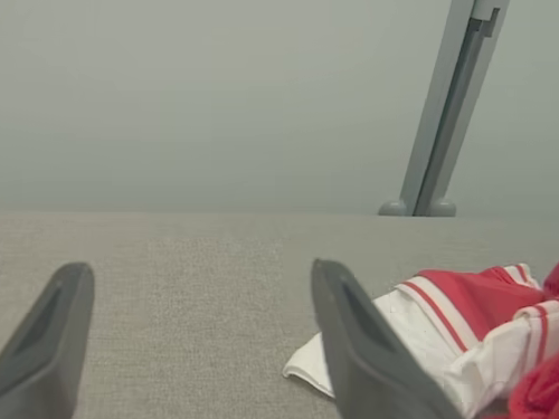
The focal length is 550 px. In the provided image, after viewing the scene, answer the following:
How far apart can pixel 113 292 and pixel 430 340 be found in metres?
0.197

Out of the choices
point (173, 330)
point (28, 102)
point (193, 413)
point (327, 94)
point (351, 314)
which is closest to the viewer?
point (351, 314)

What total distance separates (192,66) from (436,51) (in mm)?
306

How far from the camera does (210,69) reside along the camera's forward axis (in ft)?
2.226

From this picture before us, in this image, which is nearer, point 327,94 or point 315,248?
point 315,248

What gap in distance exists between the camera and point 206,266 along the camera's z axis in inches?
15.18

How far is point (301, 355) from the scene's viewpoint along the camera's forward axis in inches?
11.97

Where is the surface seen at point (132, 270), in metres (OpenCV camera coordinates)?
(-0.102, 0.043, 0.370)

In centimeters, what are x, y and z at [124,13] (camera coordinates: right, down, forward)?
(-18.0, -22.6, 62.8)

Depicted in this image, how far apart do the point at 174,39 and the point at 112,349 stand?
17.90 inches

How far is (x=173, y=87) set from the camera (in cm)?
68.0

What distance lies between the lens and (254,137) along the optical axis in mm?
732

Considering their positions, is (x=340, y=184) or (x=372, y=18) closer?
(x=372, y=18)

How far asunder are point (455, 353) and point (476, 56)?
52.9cm

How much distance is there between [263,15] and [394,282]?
0.399m

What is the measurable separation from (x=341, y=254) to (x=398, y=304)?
0.080 metres

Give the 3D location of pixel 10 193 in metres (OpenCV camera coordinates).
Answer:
(-0.362, -0.022, 0.702)

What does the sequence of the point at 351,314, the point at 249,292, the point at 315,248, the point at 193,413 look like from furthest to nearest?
the point at 315,248
the point at 249,292
the point at 193,413
the point at 351,314

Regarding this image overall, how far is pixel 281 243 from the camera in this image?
0.431 metres

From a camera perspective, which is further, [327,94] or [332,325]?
[327,94]

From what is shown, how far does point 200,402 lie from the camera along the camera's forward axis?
0.272m

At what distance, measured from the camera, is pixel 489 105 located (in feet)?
2.557

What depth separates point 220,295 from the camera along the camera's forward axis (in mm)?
355
